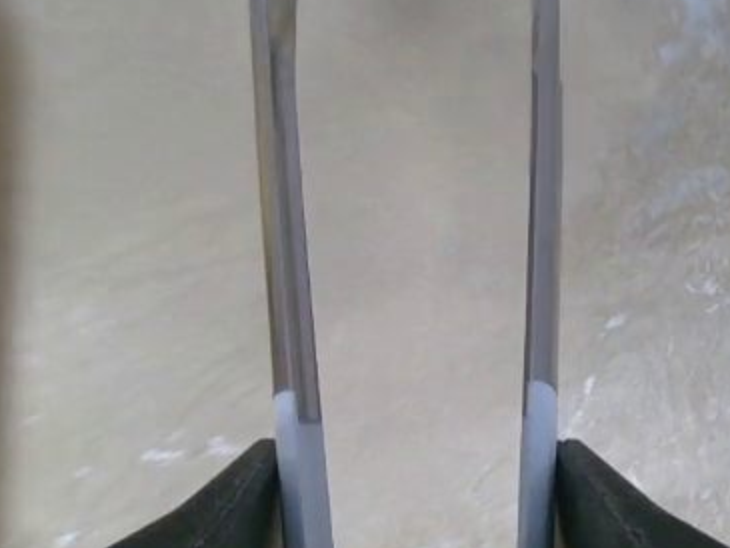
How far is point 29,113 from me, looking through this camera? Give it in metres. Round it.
0.23 m.
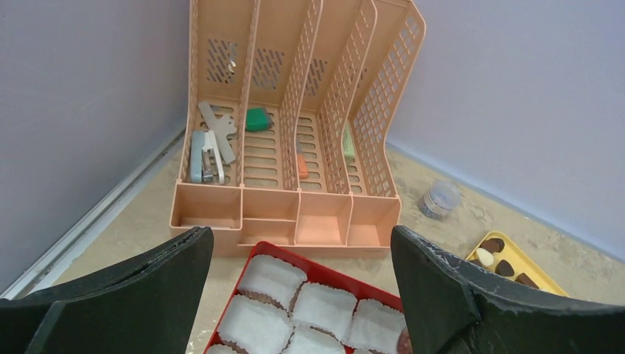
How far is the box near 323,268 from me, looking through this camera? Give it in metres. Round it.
0.43 m.
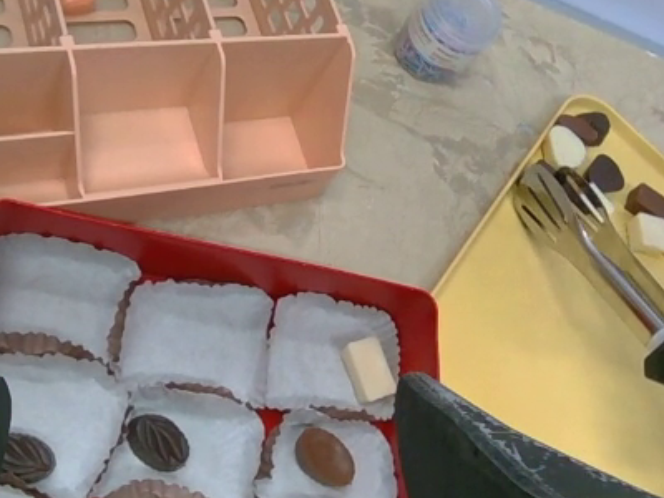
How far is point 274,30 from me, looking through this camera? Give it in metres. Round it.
0.48 m.
